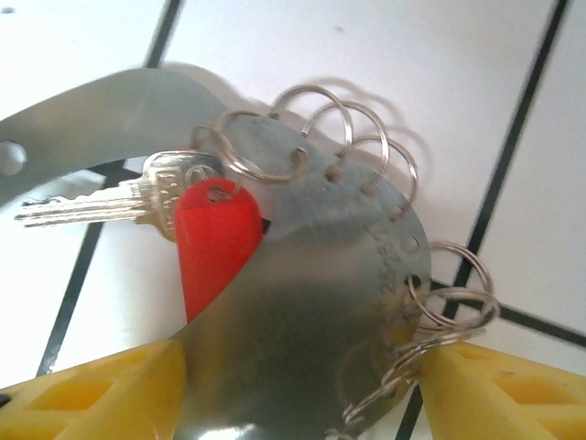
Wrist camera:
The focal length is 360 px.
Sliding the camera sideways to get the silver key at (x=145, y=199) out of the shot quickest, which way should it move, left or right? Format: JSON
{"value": "right"}
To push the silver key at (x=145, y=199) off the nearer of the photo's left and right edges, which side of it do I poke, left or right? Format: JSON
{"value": "right"}
